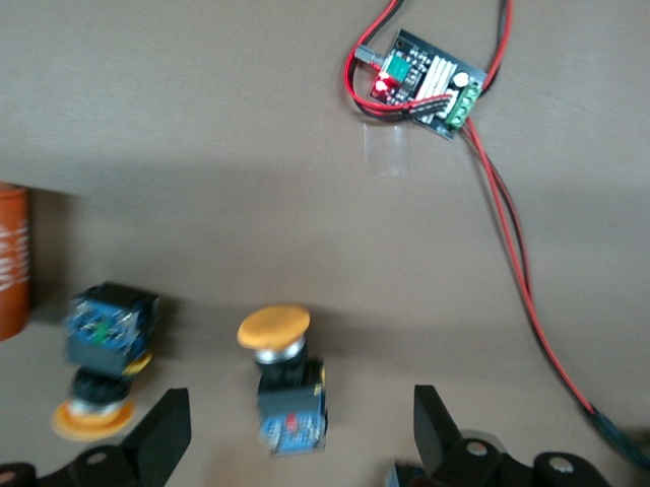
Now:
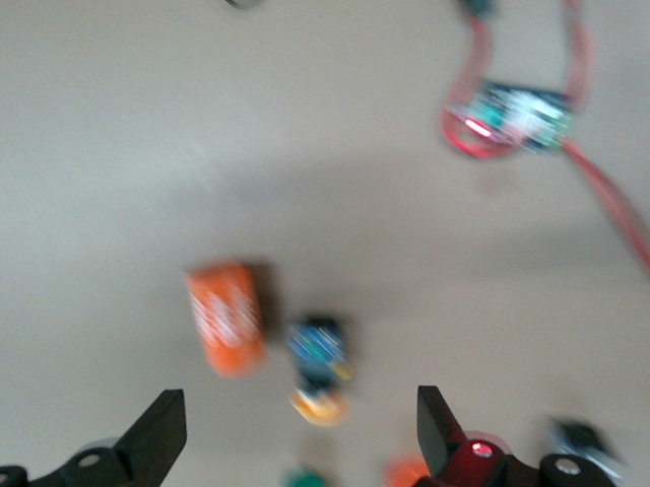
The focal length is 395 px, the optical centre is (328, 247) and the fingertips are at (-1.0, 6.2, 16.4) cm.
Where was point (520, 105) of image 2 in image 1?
[428, 64]
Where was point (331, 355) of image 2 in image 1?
[121, 335]
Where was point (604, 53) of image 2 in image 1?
[526, 37]
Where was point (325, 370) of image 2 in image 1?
[108, 359]
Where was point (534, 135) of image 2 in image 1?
[435, 101]
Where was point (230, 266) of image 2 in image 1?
[5, 195]
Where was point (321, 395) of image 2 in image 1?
[96, 394]
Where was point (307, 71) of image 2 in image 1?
out of view
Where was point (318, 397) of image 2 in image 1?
[89, 396]
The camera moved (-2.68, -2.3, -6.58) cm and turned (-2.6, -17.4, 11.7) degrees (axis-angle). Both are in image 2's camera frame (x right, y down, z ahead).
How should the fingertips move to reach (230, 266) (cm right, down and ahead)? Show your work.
Match in image 1: (5, 195)
Lens distortion: small
With the camera's turn undone = (5, 195) rotated by (2.6, 17.4, -11.7) degrees = (164, 232)
Parallax in x = 164 - 230 = -66 px
Pixels from centre = 164 - 328 = -164 px
Depth = (focal length * move right - pixels from centre * move ahead) / parallax = (395 * (-2.68) - (-164) * (-6.58)) / (-66) = (-1058.6 - 1079.12) / (-66) = -2137.72 / (-66) = 32.4 cm
Right of the camera = (x - centre x) * depth / focal length = (230 - 328) * 32.4 / 395 = -8.0 cm
Down from the camera = (y - centre y) * depth / focal length = (266 - 247) * 32.4 / 395 = 1.6 cm
Offset = (right, down, depth) - fingertips = (-8.0, 1.6, 32.4) - (-1.0, 6.2, 16.4) = (-7.0, -4.6, 16.0) cm
Between the fingers? no
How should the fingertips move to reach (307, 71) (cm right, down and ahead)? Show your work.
Match in image 1: out of view, so can't triangulate
Estimated depth: about 26.4 cm
Right of the camera = (x - centre x) * depth / focal length = (307 - 328) * 26.4 / 395 = -1.4 cm
Down from the camera = (y - centre y) * depth / focal length = (71 - 247) * 26.4 / 395 = -11.8 cm
Offset = (right, down, depth) - fingertips = (-1.4, -11.8, 26.4) - (-1.0, 6.2, 16.4) = (-0.4, -18.0, 10.0) cm
Between the fingers? no
